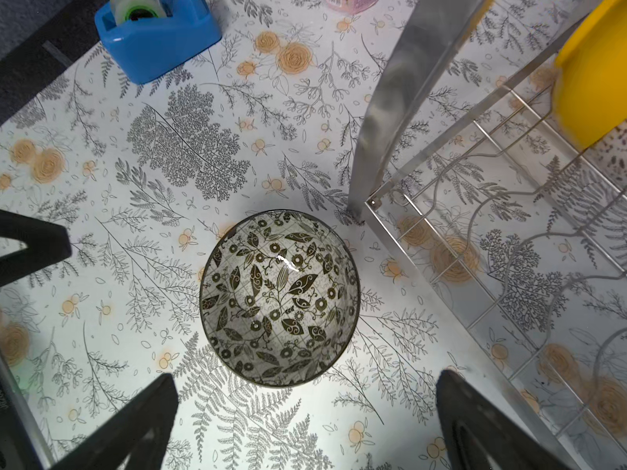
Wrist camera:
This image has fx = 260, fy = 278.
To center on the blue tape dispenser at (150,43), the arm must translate left.
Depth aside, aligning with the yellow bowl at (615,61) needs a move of 182 mm to the right and 106 mm up.
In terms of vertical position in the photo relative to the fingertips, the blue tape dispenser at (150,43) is further up.
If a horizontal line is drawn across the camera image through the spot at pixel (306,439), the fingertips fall above it.
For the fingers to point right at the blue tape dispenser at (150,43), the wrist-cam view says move up.
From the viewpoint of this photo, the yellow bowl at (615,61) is 155 mm away.
